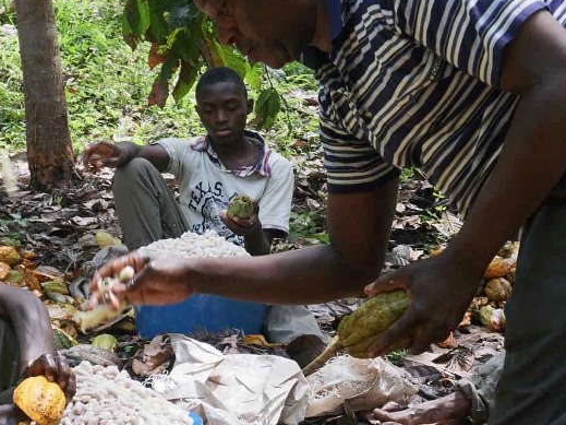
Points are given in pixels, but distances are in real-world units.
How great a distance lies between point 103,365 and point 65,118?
292 centimetres

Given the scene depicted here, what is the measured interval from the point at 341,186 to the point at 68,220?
13.1 feet

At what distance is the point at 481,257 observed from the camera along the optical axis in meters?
1.69

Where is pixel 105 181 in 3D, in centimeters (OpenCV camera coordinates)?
(-108, -18, 660)

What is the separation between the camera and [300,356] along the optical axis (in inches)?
167

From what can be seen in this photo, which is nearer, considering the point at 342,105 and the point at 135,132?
the point at 342,105

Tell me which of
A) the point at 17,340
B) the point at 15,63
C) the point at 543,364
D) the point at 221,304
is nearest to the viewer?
the point at 543,364

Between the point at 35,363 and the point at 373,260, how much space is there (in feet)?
2.48

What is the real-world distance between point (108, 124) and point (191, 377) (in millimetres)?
4127

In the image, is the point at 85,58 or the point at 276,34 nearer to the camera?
the point at 276,34

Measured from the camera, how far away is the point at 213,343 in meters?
4.21

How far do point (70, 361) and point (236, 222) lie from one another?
3.37 ft

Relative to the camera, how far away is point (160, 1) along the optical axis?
437cm

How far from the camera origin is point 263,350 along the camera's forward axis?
4.25 metres

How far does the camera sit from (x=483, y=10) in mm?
1560

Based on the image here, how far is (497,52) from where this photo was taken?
1.55 meters

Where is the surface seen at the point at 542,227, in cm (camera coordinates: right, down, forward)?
(41, 2, 173)

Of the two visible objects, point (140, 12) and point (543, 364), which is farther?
point (140, 12)

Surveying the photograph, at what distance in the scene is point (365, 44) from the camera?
68.5 inches

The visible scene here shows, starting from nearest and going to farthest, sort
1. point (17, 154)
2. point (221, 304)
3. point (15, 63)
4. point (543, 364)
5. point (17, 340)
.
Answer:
point (543, 364) → point (17, 340) → point (221, 304) → point (17, 154) → point (15, 63)

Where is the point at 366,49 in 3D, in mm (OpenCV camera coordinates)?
(133, -258, 1743)

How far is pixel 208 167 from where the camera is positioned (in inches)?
194

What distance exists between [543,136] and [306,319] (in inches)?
115
